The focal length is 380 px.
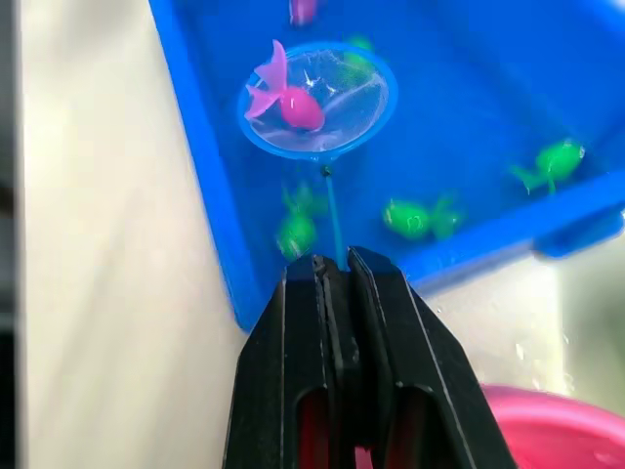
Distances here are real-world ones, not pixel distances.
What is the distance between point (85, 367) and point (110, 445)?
0.137 ft

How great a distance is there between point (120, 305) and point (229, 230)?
11.8 centimetres

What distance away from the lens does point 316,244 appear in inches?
7.66

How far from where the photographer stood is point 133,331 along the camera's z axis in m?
0.21

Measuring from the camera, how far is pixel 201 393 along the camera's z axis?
0.19 metres

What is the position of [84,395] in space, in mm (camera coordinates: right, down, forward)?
(-117, 84, 193)

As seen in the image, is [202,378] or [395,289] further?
[202,378]

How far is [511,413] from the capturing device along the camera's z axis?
10.2cm

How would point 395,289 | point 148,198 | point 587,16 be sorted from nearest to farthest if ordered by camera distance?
point 395,289, point 587,16, point 148,198

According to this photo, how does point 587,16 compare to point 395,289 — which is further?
point 587,16

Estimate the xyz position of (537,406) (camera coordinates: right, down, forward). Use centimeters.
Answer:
(6.1, 4.8, 10.3)

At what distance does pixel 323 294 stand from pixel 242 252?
69 mm

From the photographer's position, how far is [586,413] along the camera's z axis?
101 millimetres

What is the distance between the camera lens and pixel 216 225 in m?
0.14

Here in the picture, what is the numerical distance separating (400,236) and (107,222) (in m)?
0.18

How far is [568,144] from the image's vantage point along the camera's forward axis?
199 mm

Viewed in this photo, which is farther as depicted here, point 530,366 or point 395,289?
point 530,366

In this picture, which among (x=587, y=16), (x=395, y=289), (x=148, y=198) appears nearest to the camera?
(x=395, y=289)

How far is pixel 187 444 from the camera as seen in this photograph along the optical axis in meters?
0.18

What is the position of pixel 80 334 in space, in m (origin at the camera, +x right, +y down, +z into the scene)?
(-0.127, 0.057, 0.207)

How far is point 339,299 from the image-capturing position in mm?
72

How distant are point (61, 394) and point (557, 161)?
28.1cm
